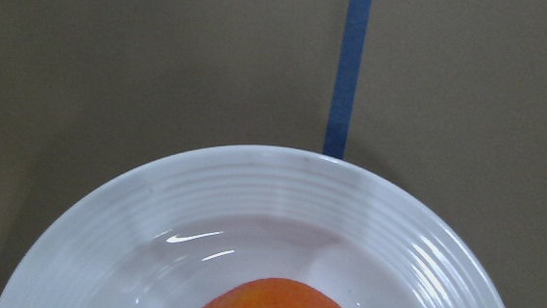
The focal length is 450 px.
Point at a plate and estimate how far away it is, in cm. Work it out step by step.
Location: (199, 222)
Opposite edges: (31, 250), (468, 250)
Size in the image = 468 - 31 = 437 px
Real size ≈ 17.0 cm
Distance from the camera = focal length * real size / size in the image = 450 * 17.0 / 437 = 17.5 cm
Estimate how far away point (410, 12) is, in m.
0.203
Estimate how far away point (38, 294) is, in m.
0.177
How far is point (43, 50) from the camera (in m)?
0.206
